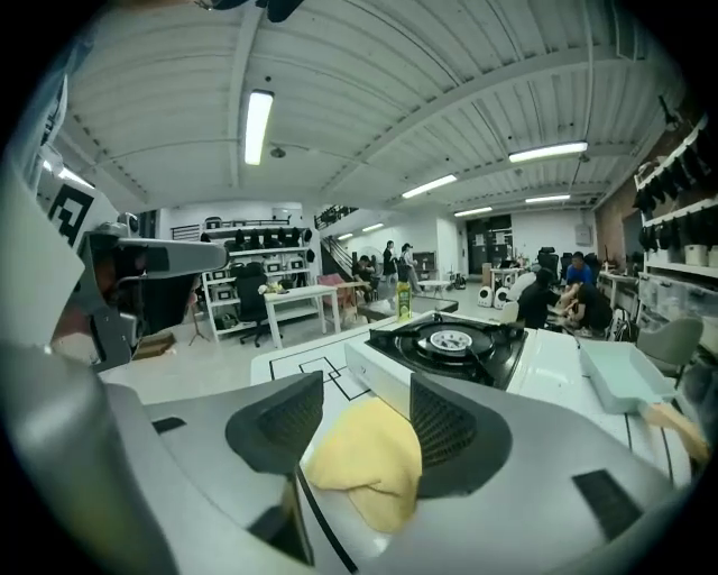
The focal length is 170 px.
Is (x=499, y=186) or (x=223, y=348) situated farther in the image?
(x=499, y=186)

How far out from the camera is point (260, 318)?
2369 millimetres

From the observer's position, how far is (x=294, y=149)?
6.936 feet

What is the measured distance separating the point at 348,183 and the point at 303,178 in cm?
102.7

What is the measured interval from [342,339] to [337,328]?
1.74 m

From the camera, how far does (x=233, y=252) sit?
8.202 ft

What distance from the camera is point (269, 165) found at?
7.766 ft

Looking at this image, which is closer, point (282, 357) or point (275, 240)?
point (282, 357)

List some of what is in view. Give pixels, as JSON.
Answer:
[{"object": "yellow cloth", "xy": [361, 465]}]

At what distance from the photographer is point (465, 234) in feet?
16.85

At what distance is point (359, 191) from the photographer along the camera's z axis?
13.142 ft

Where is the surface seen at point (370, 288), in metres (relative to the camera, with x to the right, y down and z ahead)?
(0.156, -0.030, 3.343)

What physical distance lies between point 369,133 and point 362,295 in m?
2.81

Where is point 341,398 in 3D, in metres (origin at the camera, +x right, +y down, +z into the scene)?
(-0.038, 0.191, 0.268)

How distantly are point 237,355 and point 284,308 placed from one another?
1.77 meters

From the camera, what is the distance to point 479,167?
2652 mm

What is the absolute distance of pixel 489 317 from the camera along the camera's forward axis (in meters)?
2.57

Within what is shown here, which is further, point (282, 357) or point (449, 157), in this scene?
point (449, 157)
